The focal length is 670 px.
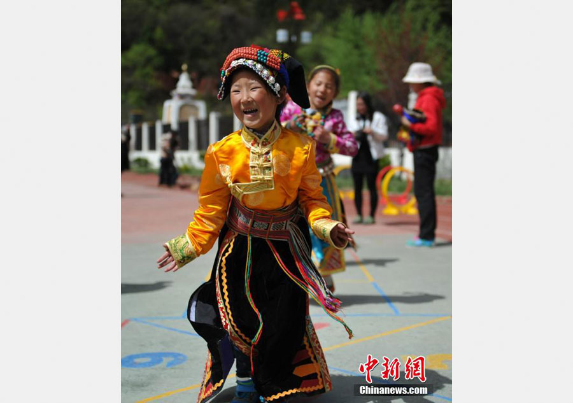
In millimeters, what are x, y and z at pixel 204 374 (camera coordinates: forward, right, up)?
(3688, -453, -955)

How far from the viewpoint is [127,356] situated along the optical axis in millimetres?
4445

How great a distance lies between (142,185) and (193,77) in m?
29.3

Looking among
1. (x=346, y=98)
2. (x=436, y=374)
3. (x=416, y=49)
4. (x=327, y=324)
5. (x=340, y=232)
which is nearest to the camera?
(x=340, y=232)

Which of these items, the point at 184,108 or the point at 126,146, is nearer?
the point at 126,146

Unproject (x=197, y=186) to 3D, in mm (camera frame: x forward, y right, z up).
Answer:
(20203, -2712, 444)

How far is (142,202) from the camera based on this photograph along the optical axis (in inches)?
595

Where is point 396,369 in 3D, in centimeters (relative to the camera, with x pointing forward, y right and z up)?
(408, 67, -103)

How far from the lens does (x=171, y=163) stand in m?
20.7

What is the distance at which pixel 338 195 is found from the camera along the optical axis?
228 inches

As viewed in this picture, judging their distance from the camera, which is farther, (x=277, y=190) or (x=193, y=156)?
(x=193, y=156)

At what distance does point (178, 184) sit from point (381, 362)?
17664 mm

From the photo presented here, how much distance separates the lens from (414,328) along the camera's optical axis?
5094mm

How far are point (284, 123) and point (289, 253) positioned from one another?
7.30 ft

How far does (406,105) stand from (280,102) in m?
23.3

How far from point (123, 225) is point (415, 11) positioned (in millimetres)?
22972

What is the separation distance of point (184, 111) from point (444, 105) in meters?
28.0

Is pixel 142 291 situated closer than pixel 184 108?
Yes

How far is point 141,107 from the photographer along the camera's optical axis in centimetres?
4450

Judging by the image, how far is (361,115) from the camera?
1021 centimetres

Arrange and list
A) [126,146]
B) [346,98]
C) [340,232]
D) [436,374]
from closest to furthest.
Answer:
[340,232], [436,374], [126,146], [346,98]

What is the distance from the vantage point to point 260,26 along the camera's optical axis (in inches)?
1922

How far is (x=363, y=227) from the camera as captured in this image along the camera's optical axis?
10742mm
